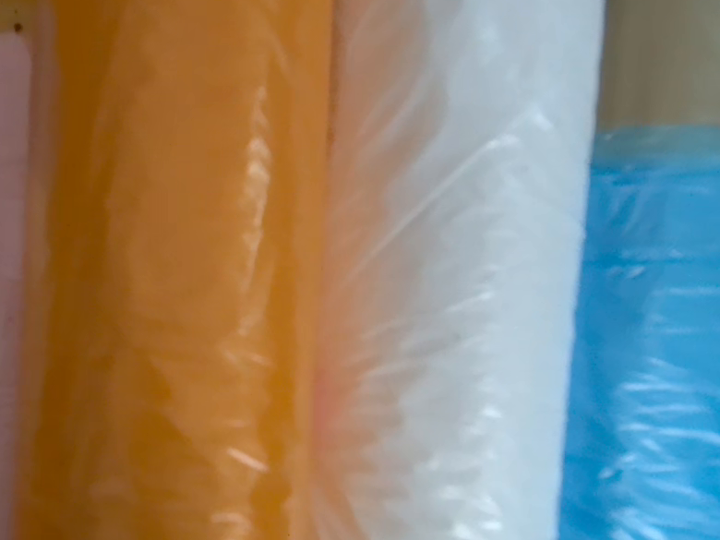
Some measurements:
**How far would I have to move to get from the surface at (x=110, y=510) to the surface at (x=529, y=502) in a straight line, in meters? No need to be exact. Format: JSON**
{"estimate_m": 0.06}

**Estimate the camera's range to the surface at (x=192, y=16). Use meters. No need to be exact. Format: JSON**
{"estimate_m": 0.07}

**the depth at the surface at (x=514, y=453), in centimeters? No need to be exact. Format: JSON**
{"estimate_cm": 9}

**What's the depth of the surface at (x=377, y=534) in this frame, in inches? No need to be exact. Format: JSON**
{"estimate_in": 3}

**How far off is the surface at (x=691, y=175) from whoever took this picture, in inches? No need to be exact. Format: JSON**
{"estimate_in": 5}

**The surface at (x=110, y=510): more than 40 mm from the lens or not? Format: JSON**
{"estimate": true}

